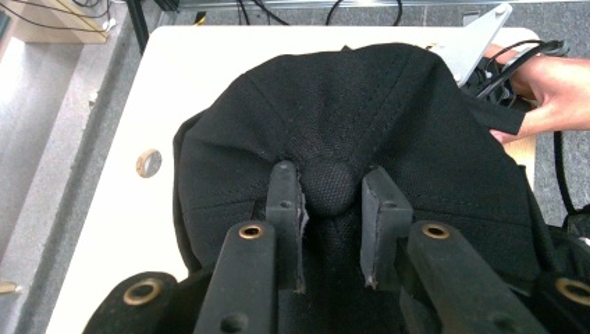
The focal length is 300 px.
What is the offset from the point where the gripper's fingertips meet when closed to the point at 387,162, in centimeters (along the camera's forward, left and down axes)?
(0.1, -2.5, -0.9)

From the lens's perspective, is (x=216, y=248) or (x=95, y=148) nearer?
(x=216, y=248)

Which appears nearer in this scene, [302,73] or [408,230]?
[408,230]

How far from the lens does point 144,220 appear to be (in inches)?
17.91

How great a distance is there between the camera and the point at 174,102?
0.50 metres

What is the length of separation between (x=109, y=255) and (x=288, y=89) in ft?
1.52

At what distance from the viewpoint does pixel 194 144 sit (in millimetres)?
133

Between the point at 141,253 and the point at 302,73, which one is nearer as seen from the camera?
the point at 302,73

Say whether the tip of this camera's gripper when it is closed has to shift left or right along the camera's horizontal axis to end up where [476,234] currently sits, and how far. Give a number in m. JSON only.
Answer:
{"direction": "right", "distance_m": 0.055}

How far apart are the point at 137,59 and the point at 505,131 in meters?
1.59

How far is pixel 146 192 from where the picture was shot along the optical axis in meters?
0.47

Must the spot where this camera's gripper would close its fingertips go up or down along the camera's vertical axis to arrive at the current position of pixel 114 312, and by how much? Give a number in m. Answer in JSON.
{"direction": "down", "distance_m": 0.019}

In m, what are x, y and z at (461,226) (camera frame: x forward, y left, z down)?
(0.107, -0.059, 0.021)

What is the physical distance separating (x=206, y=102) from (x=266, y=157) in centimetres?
40.0

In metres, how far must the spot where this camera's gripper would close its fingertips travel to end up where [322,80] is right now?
0.05

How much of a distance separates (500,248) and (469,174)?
29 mm

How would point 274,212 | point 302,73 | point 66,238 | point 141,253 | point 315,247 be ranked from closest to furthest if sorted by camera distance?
point 274,212
point 315,247
point 302,73
point 141,253
point 66,238

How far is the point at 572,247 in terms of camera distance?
351 mm

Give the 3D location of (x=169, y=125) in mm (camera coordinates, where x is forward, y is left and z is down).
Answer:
(488, 204, -67)

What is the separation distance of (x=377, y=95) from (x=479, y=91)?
196 mm

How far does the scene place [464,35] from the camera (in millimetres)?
248

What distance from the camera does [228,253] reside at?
0.07 m

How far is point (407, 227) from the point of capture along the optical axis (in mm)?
79

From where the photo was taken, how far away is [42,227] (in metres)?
1.29

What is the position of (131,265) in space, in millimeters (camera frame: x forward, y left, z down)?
(441, 241, 144)

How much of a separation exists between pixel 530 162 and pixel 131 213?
21.19 inches

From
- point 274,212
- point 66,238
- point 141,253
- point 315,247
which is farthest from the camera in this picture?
point 66,238
